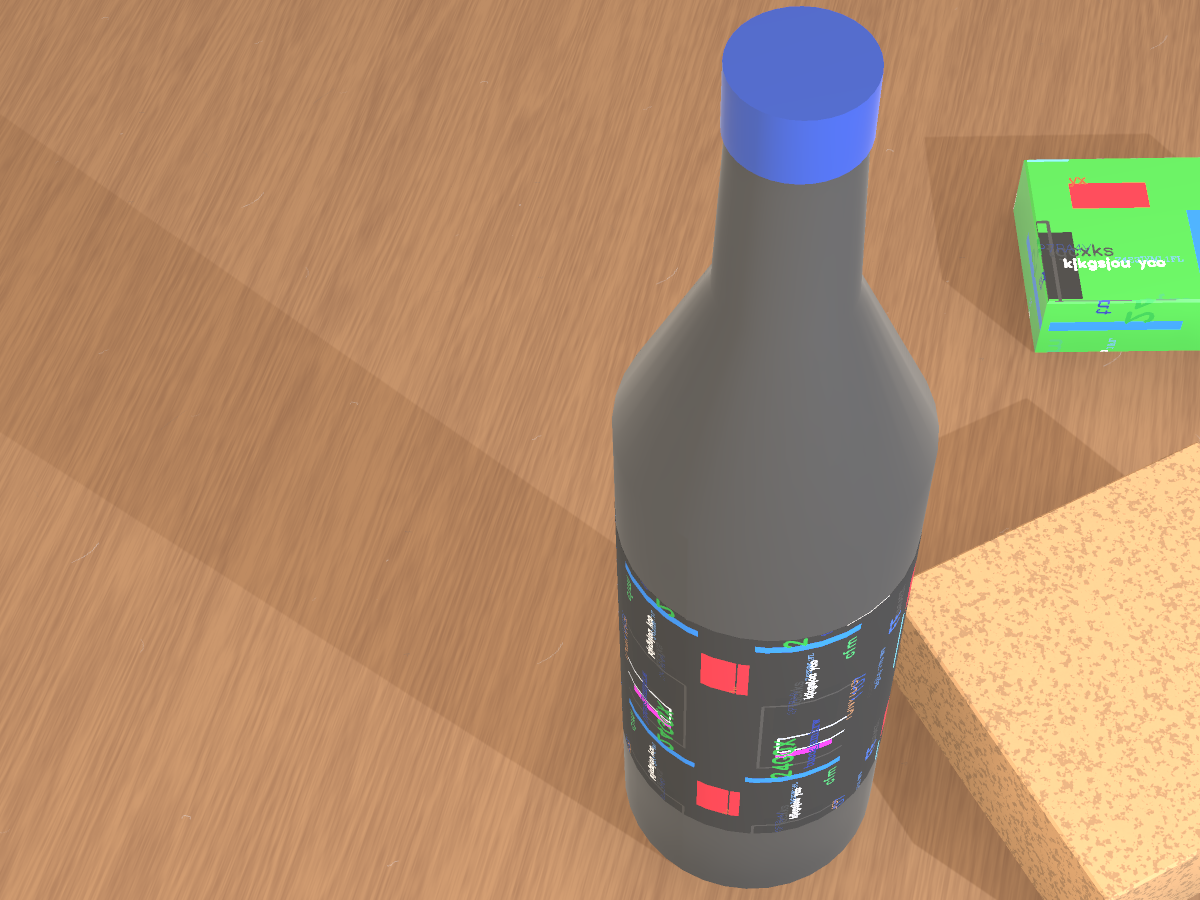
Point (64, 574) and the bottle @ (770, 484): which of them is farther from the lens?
point (64, 574)

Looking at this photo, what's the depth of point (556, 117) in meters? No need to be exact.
about 0.78m

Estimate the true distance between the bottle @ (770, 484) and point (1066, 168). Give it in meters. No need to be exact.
about 0.33m

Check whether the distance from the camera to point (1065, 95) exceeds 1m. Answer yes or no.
no

